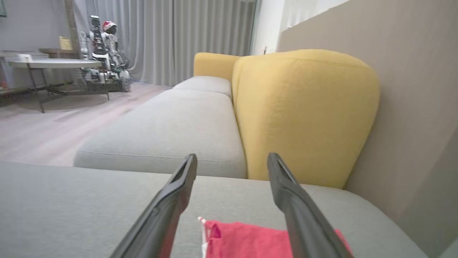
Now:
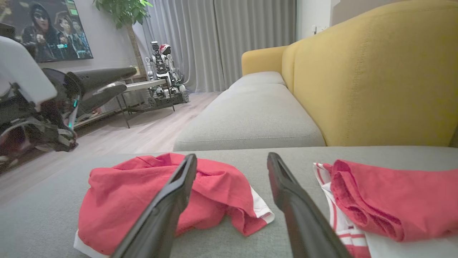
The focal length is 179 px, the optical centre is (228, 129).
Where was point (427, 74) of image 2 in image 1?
[331, 123]
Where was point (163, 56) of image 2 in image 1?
[104, 35]
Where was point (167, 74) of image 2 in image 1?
[106, 56]
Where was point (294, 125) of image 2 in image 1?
[217, 148]
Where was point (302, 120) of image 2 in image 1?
[227, 141]
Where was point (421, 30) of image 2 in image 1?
[332, 83]
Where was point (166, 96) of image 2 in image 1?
[102, 81]
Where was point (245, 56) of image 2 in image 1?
[198, 57]
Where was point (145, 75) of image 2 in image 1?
[79, 52]
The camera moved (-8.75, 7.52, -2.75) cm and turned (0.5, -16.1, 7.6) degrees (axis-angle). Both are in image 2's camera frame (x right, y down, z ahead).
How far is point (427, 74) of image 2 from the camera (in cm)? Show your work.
In image 1: (331, 123)
Lens distortion: too large to triangulate
Depth ≈ 39.3 cm
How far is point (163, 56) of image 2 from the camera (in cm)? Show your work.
In image 1: (104, 35)
Lens distortion: small
Corrected for the turn = (104, 35) rotated by (-0.5, 16.1, -7.6) degrees = (159, 62)
Disparity in y = 62 − 56 = 6 px, too small to triangulate
Depth ≈ 268.6 cm
